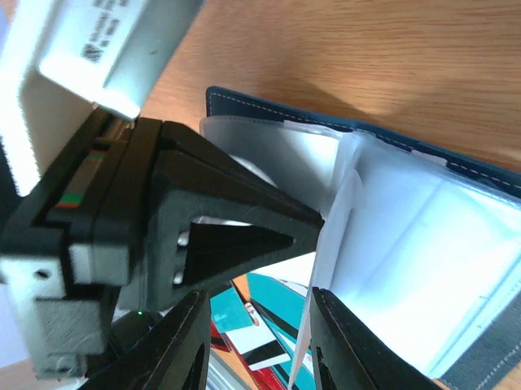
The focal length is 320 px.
how far left-right is the card holder at pixel (485, 361) relative to the hand Answer: right by 8.7 centimeters
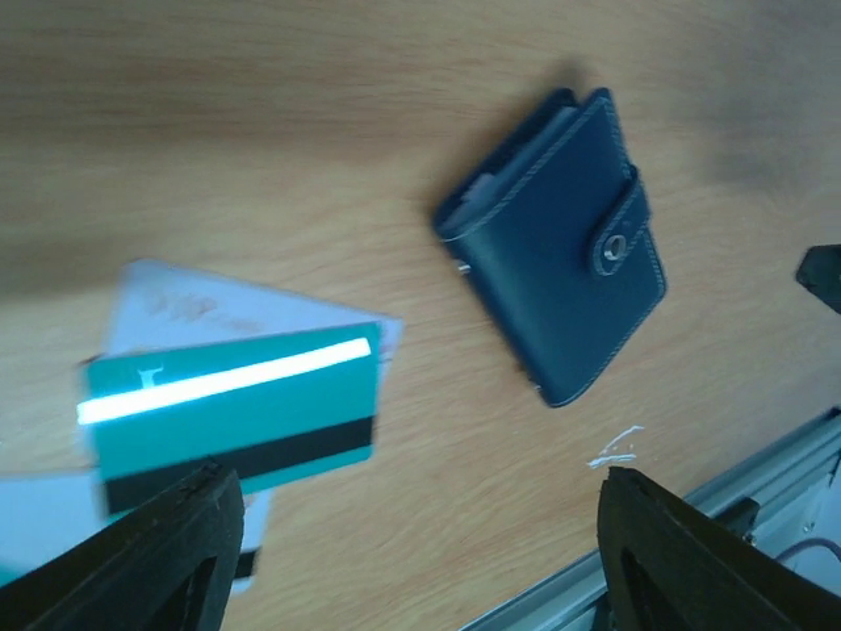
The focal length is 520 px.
how far left-right is the card holder at pixel (544, 229) relative to the hand Answer: right by 4.0 centimeters
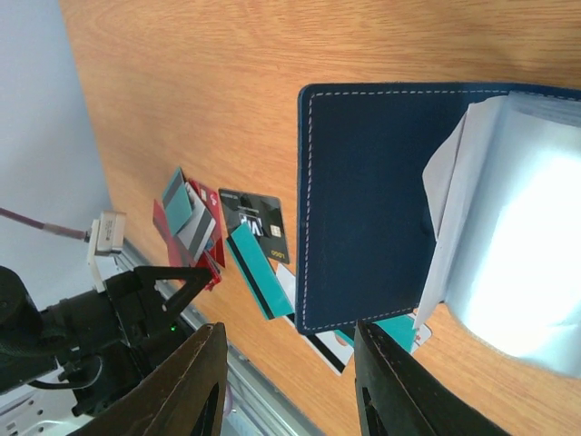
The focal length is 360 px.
how far left-right is the red card at pixel (178, 254) relative to the hand Answer: left by 14.4 centimeters
